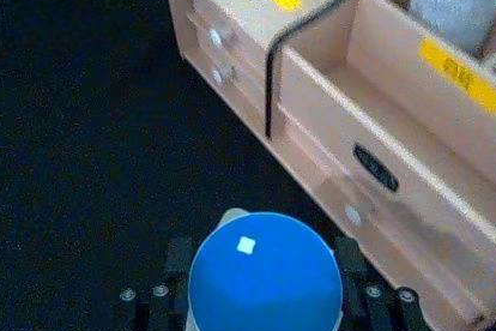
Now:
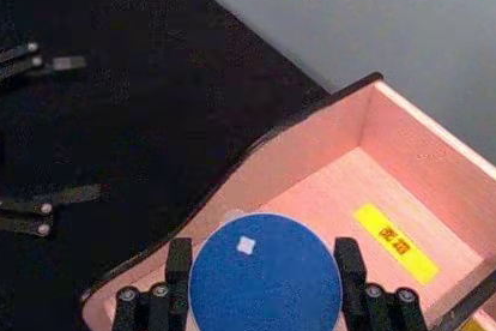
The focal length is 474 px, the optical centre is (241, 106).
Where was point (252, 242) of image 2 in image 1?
moved
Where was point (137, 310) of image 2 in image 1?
on the gripper
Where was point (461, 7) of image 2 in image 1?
out of view
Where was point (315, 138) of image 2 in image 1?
out of view
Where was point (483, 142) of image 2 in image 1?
out of view
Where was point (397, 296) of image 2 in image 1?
on the gripper
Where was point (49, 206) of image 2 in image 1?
out of view
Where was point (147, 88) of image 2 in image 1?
out of view
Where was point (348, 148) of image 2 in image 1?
out of view
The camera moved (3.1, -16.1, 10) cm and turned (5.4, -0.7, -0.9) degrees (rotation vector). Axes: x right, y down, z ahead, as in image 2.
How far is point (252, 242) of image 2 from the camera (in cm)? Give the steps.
In image 1: it moved, so can't triangulate
Depth ≈ 15.6 cm
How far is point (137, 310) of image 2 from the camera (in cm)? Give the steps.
In image 1: it moves with the camera, so can't triangulate
Depth ≈ 13.8 cm
